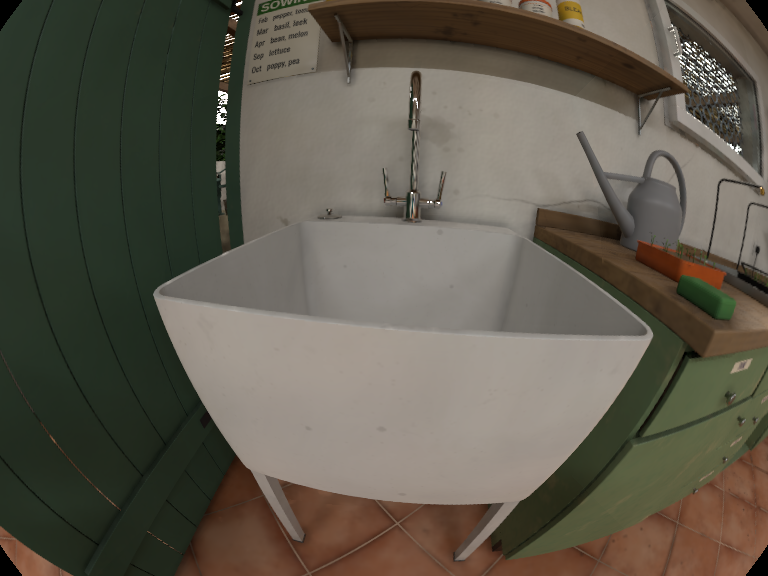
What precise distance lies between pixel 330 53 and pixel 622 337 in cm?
90.9

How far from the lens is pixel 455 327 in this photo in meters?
0.716

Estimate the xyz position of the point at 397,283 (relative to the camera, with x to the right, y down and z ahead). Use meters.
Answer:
(0.034, -0.011, 0.697)

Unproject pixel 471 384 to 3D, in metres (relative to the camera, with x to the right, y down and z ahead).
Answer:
(0.074, 0.082, 0.218)

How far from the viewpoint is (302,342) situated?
8.68 inches

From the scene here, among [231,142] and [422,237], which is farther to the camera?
[231,142]

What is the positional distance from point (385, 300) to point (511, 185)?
1.555 feet

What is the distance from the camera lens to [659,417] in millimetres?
222

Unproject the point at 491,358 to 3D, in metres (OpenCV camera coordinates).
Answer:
(0.085, 0.056, 0.204)

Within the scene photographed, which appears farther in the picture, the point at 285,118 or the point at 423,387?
the point at 285,118

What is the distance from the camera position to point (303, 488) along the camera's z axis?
2.565ft

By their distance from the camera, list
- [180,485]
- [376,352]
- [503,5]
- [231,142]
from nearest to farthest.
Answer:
[376,352], [503,5], [180,485], [231,142]

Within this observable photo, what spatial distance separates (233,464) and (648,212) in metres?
1.565

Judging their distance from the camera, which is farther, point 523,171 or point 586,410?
point 523,171

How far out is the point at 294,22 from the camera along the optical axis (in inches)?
21.58

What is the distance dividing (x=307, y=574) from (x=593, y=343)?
93.4cm

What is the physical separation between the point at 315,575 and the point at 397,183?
1174 millimetres

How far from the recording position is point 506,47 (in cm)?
51.4

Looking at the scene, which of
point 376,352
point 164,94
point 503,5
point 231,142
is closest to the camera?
point 376,352

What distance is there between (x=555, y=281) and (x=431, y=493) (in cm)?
40.1

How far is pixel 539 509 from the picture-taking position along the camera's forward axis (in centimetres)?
41.9

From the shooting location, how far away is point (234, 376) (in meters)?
0.256

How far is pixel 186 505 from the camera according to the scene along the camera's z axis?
0.514m
